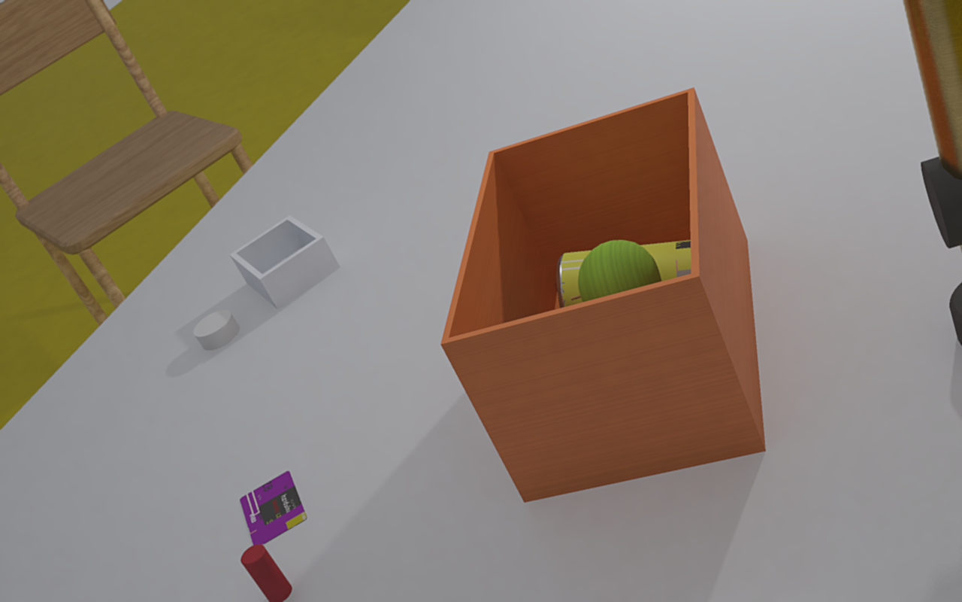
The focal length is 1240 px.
Which sits in front relative to the camera, the cap at pixel (216,329) or the card at pixel (273,509)? -> the card
Give me the range from the camera to pixel (187,354). Round it. Say it as you would aloud. -> one hundred forty-seven centimetres
Which of the two, the tray at pixel (291,269) or the cylinder at pixel (266,573), is further from the camera? -> the tray
In this picture, how far from the camera is pixel (730,194)? Round it. Say it as you would aloud. -> one hundred sixteen centimetres
Say the depth of pixel (828,598). Round it. Say it as you would aloud. -> eighty-two centimetres
Pixel (860,445) — depth? Round it. Say it as you would aloud. -> ninety-two centimetres
What depth would a depth sensor at the camera report for pixel (630,286)? Round it. Say it as you would aloud. -> ninety-seven centimetres
Need the closer of pixel (576,424) and pixel (352,22) to the camera. -> pixel (576,424)
